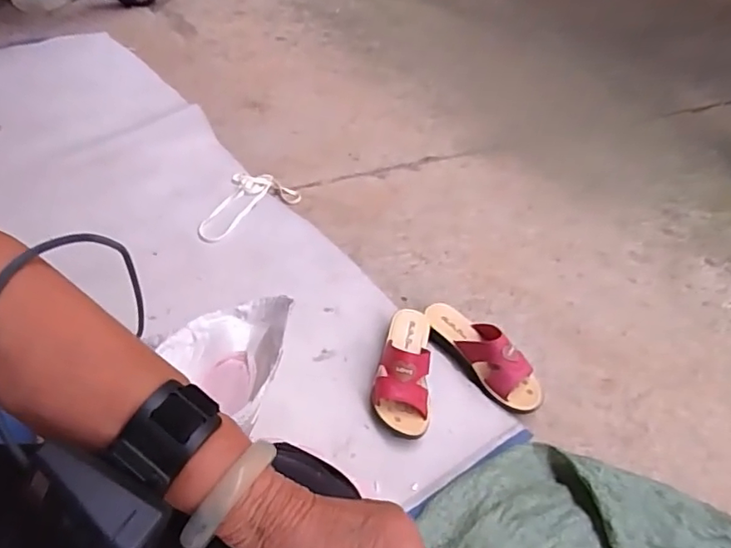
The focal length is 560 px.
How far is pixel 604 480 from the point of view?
0.859 metres

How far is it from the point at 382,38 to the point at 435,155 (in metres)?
0.596

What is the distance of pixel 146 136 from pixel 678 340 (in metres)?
1.179

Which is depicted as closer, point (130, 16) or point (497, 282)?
point (497, 282)

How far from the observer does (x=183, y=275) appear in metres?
1.020

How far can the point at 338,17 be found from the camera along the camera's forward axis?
1882 mm

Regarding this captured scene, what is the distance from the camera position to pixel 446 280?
3.668 ft

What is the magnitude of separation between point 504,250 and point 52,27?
1.474 m

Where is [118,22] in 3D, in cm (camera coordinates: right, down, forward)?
(-76.1, -77.1, 166.6)

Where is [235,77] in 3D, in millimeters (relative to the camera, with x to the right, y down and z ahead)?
(-355, -523, 1499)

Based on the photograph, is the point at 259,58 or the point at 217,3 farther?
the point at 217,3

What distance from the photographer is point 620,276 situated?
3.985 ft

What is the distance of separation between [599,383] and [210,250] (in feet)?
2.385

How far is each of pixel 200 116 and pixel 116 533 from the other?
123.5cm

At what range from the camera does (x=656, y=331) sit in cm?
111.8

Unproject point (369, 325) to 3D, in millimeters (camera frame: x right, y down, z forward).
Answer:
(1, 91, 992)

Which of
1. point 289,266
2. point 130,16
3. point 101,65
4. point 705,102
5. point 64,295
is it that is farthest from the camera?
point 705,102

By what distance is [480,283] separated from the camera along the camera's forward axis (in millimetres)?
1132

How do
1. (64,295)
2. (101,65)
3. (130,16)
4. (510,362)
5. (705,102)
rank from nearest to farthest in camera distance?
(64,295) < (510,362) < (101,65) < (130,16) < (705,102)

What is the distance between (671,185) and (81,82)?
149.2cm

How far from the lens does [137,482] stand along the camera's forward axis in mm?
244

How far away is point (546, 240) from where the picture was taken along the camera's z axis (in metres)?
1.241

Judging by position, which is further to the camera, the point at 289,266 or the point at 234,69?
the point at 234,69
